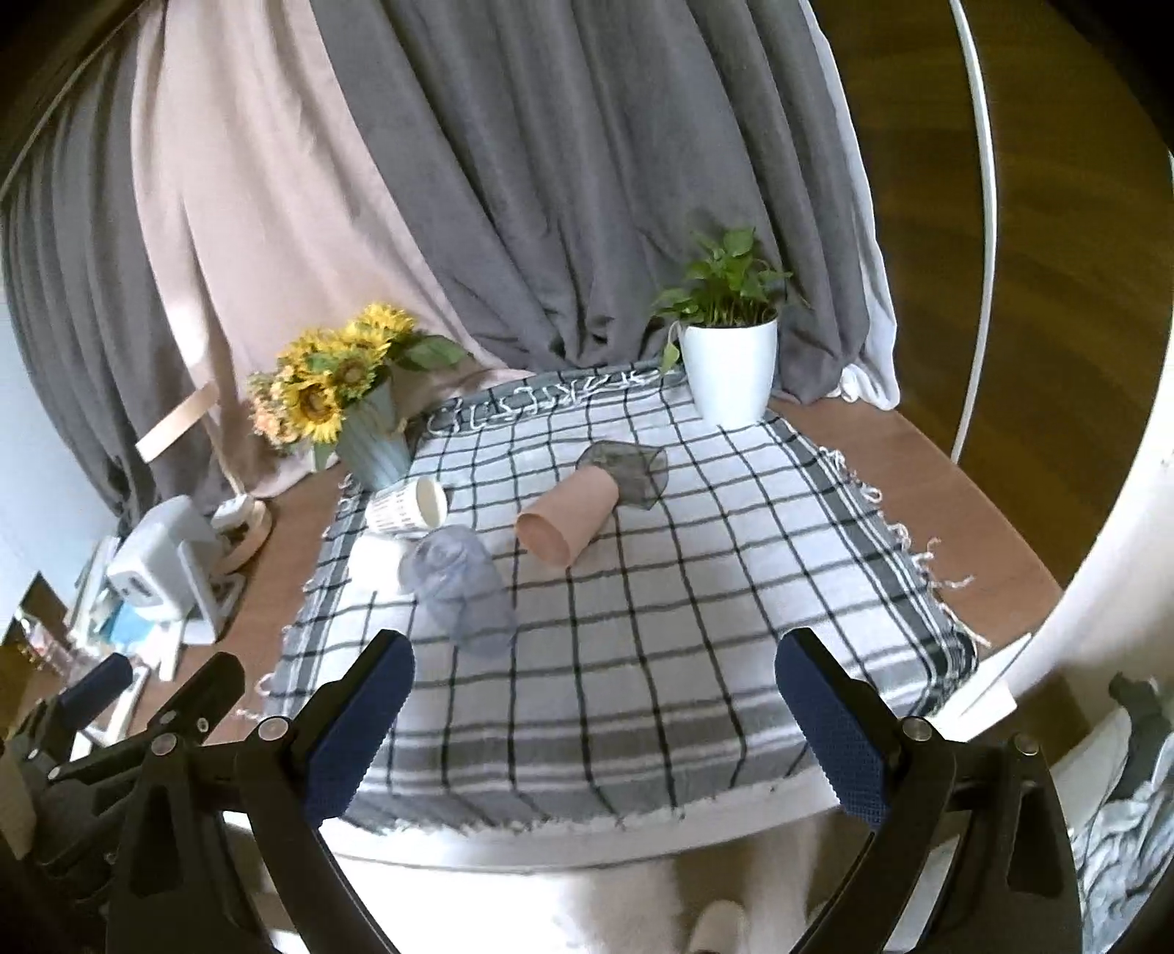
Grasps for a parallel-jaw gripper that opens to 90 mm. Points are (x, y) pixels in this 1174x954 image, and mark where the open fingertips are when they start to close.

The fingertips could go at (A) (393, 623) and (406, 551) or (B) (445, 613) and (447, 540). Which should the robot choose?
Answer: B

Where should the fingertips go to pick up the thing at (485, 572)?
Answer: [[405, 589], [498, 556]]

